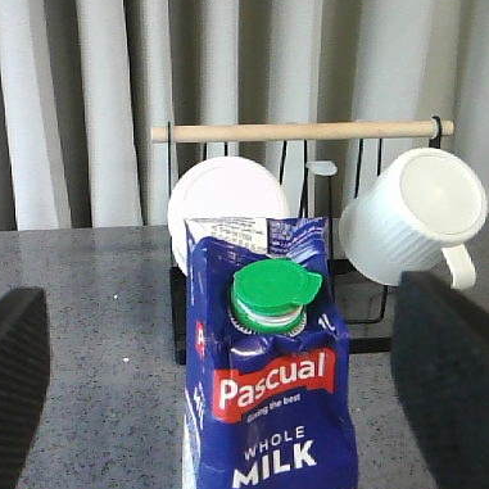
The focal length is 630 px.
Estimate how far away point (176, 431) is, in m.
0.431
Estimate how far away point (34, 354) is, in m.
0.101
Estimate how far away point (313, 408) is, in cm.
25.0
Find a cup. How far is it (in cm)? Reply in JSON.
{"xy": [421, 209], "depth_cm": 43.8}
